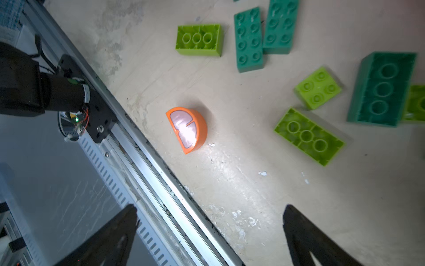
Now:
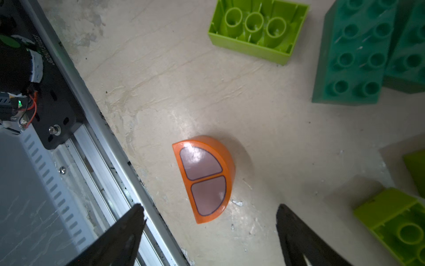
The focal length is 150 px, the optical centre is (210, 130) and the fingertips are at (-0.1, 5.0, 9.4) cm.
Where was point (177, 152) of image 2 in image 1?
[169, 116]
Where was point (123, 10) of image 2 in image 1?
[131, 48]
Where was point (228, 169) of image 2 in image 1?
[195, 118]
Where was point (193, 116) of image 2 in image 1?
[178, 99]
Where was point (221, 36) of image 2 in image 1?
[182, 49]
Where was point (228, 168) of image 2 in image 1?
[195, 117]
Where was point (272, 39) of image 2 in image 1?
[207, 44]
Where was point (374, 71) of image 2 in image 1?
[256, 47]
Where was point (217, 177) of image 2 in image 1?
[190, 123]
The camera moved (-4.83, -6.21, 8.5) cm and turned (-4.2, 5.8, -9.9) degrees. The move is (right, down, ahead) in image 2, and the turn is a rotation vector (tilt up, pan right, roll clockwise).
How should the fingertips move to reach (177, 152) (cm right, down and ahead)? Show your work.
In image 1: (169, 116)
Lens distortion: small
With the camera's turn undone = (169, 116) rotated by (4.2, -5.8, 9.9) degrees = (156, 96)
Parallax in y = 96 - 152 = -56 px
Pixels from centre = 96 - 130 = -34 px
Depth = (focal length * move down - pixels from centre * move ahead) / parallax = (150 * (-6.21) - (-34) * 8.5) / (-56) = (-931.5 - (-289)) / (-56) = -642.5 / (-56) = 11.5 cm
Right of the camera ~ -2.5 cm
Down from the camera ~ 1.5 cm
Offset = (right, down, depth) - fingertips = (-2.5, 1.5, 11.5) - (-0.1, 5.0, 9.4) = (-2.4, -3.5, 2.1) cm
Between the fingers? no
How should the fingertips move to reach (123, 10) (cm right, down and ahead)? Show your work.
In image 1: (131, 48)
Lens distortion: small
With the camera's turn undone = (131, 48) rotated by (4.2, -5.8, 9.9) degrees = (124, 12)
Parallax in y = 12 - 10 = 2 px, too small to triangulate
Depth ~ 16.0 cm
Right of the camera ~ -9.2 cm
Down from the camera ~ -12.1 cm
Offset = (right, down, depth) - fingertips = (-9.2, -12.1, 16.0) - (-0.1, 5.0, 9.4) = (-9.1, -17.1, 6.6) cm
Between the fingers? no
